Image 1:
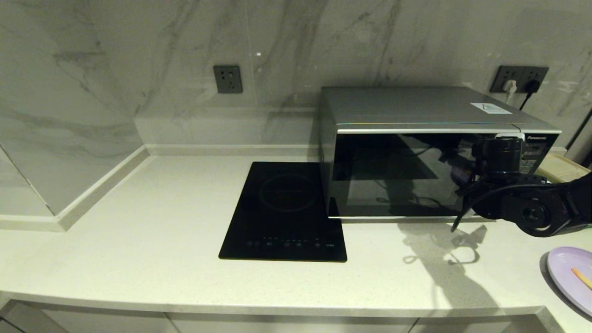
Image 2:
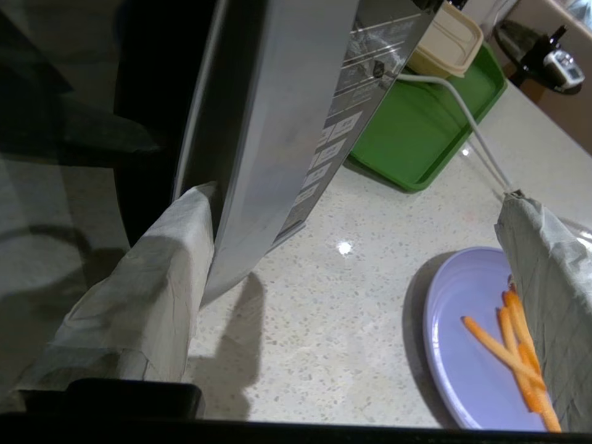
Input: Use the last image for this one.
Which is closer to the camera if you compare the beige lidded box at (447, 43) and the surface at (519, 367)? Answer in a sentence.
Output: The closer one is the surface at (519, 367).
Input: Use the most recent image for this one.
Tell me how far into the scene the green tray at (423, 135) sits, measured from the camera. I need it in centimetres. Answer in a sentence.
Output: It's 43.2 cm away.
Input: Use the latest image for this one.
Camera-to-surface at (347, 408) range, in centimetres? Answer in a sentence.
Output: The camera is 26.9 cm from the surface at (347, 408).
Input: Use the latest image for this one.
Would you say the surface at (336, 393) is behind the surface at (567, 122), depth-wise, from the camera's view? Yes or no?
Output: No
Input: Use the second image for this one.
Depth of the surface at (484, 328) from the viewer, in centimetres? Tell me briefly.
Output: Depth: 33.9 cm.
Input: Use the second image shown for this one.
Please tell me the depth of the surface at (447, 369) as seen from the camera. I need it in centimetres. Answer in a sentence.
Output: The camera is 30.4 cm from the surface at (447, 369).
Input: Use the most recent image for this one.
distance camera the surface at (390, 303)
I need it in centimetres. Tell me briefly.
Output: Roughly 32.4 cm.
